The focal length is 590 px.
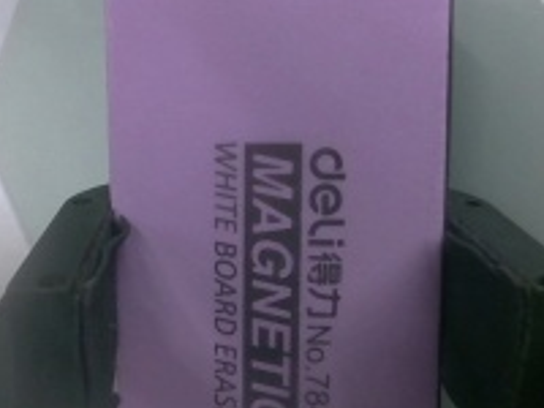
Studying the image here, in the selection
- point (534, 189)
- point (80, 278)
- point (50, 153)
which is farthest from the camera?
point (50, 153)

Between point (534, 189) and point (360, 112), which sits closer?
point (360, 112)

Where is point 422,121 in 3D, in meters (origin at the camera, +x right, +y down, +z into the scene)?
(0.021, -0.012, 0.085)

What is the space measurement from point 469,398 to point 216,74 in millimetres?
57

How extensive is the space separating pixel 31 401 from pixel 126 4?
5.7 cm

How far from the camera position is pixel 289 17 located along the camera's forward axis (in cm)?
8.4

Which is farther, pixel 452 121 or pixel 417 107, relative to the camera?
pixel 452 121

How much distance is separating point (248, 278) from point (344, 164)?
2.2cm

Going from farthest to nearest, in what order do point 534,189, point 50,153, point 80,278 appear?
point 50,153
point 534,189
point 80,278

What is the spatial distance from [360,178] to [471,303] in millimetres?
22

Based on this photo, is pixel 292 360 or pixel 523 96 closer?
pixel 292 360

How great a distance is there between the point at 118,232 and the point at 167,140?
0.052 ft

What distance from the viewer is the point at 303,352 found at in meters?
0.09

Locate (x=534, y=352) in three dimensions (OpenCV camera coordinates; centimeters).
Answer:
(3.1, 1.7, 7.3)

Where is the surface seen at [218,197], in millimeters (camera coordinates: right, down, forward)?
(-8, -1, 87)

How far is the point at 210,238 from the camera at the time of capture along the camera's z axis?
0.09 metres

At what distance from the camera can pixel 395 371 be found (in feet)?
0.29

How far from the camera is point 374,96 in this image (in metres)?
0.09

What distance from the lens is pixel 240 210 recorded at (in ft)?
0.29

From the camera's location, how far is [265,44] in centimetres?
8.5

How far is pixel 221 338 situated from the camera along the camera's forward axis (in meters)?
0.09

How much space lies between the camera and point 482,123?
0.12 meters
